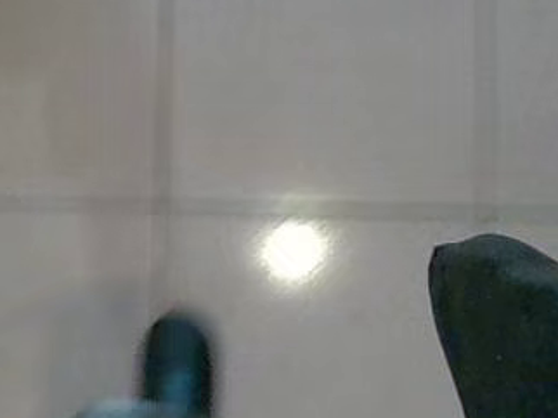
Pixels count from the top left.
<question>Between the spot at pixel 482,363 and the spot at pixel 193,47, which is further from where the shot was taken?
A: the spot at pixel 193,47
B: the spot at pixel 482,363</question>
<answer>A</answer>
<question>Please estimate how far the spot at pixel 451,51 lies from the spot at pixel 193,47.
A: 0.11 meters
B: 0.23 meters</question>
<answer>B</answer>
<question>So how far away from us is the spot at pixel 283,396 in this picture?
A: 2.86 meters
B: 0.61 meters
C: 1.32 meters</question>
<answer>B</answer>
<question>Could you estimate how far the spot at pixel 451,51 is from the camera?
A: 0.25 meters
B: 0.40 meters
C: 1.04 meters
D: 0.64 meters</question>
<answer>D</answer>
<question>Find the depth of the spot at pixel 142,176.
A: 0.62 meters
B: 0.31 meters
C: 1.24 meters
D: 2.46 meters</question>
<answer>A</answer>
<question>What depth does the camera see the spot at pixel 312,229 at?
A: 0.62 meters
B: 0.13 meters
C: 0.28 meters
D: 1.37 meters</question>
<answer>A</answer>
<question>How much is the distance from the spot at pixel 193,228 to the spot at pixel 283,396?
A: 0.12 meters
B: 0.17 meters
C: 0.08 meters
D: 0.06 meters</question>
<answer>B</answer>
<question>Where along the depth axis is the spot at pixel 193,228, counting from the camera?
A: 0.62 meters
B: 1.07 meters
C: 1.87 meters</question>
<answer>A</answer>
